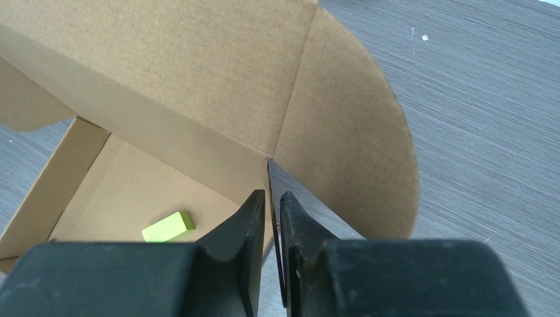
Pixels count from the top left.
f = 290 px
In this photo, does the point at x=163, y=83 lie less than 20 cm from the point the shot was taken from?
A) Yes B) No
A
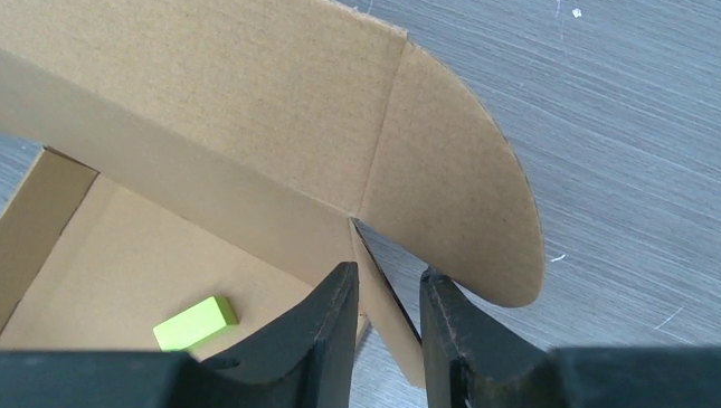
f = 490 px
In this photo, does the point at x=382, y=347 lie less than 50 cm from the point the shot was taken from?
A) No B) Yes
B
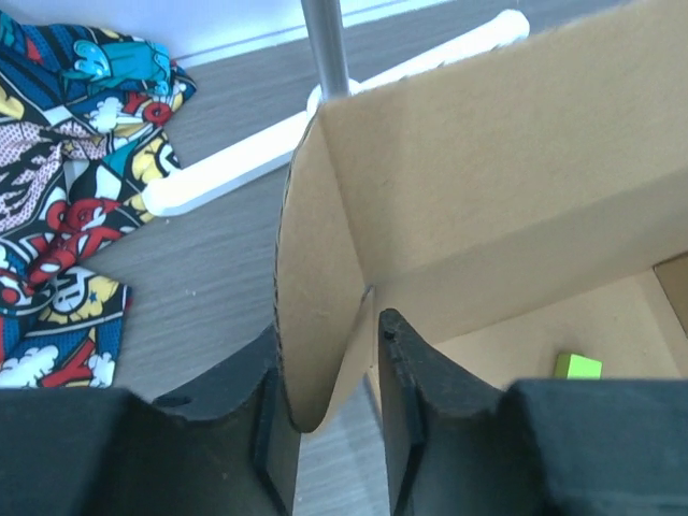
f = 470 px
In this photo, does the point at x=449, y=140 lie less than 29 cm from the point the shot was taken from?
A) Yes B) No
A
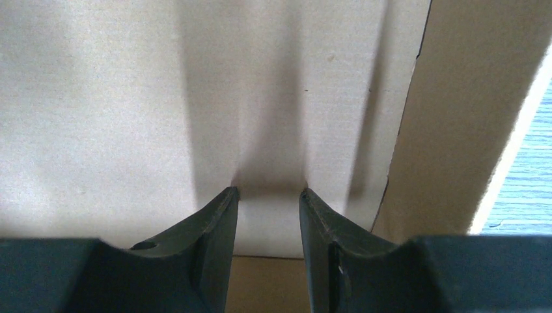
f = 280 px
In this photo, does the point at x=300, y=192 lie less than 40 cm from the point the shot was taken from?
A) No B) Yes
B
